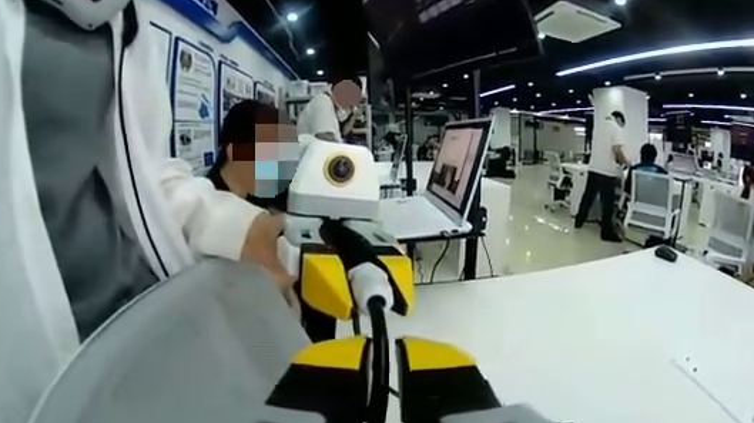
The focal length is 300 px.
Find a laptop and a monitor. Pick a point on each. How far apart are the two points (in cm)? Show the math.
Laptop: at (438, 212), depth ≈ 76.0 cm
Monitor: at (453, 180), depth ≈ 73.8 cm
Difference across the image ≈ 9.0 cm
Depth difference = 76.0 - 73.8 = 2.2 cm
Distance = √(difference across the image² + depth difference²) = √(9.0² + 2.2²) = 9.3 cm
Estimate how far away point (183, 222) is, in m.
0.283
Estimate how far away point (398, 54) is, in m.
0.821
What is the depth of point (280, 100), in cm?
429.8
